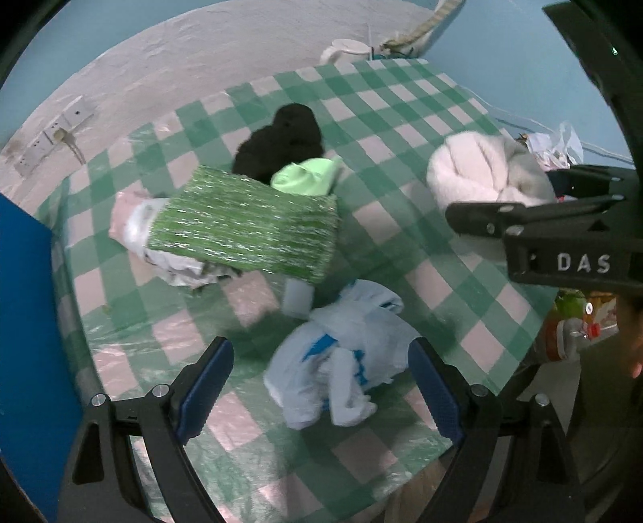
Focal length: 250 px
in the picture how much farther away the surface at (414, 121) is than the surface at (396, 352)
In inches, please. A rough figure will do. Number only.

5

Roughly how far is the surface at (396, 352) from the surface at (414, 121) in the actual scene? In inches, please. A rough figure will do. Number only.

11

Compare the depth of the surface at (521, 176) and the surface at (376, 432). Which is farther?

surface at (376, 432)

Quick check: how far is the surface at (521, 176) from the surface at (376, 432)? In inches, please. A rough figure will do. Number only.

7

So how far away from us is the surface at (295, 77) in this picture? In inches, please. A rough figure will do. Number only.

9

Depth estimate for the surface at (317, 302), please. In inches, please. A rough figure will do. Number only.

7

